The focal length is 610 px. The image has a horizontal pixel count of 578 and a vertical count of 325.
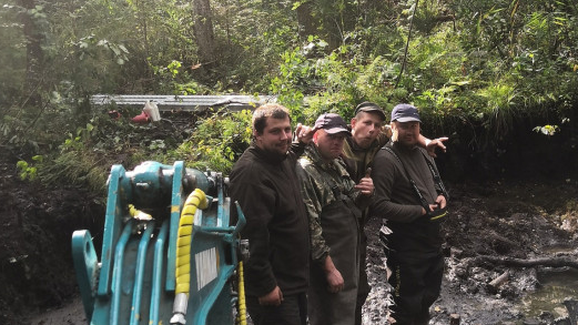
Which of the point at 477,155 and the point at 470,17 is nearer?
the point at 477,155

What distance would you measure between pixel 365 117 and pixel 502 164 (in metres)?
5.04

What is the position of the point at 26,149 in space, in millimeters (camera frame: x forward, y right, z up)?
(7924, -3304, 161)

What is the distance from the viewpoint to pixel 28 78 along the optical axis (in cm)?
905

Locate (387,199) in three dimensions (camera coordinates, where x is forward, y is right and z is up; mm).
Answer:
(4563, 752, -278)

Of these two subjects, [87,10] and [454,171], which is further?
[87,10]

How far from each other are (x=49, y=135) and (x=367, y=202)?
5.09m

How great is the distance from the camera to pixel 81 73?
8544 millimetres

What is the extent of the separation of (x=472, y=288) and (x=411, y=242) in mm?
2362

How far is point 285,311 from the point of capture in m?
3.58

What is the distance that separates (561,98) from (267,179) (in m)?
6.59

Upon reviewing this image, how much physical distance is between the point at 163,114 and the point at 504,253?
5.15 meters

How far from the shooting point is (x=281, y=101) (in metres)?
7.91

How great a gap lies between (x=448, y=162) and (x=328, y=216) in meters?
4.86

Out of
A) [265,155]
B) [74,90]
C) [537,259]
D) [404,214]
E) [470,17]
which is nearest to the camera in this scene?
[265,155]

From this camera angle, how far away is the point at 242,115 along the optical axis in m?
7.92

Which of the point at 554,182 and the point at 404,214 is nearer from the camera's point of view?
the point at 404,214

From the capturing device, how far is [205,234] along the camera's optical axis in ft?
7.99

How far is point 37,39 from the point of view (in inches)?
365

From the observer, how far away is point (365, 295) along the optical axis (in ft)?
16.8

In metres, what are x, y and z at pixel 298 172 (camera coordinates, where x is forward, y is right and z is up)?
(4.00, 0.07, -0.07)

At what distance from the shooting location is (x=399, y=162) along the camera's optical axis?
15.3 feet

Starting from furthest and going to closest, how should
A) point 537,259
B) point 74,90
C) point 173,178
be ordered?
1. point 74,90
2. point 537,259
3. point 173,178
